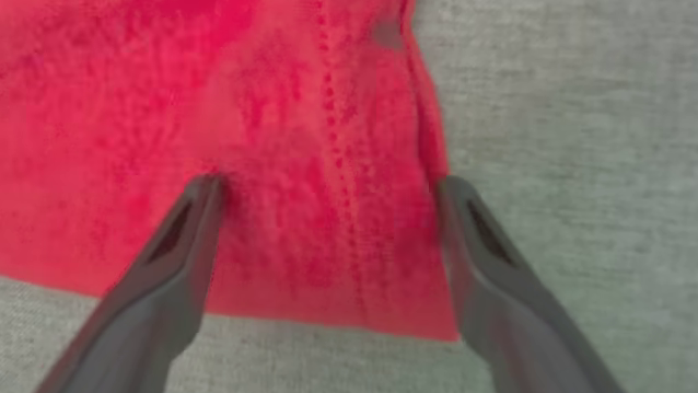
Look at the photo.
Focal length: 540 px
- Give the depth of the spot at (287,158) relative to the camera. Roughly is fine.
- approximately 114 mm
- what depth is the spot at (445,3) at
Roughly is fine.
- approximately 108 mm
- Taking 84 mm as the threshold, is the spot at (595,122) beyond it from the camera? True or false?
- true
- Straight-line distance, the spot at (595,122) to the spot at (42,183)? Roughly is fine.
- approximately 126 mm
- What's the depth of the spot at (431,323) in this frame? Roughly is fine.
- approximately 118 mm
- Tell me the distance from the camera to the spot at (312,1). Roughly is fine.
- approximately 105 mm
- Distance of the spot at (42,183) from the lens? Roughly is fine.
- approximately 128 mm
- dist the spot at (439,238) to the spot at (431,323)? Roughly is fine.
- approximately 19 mm
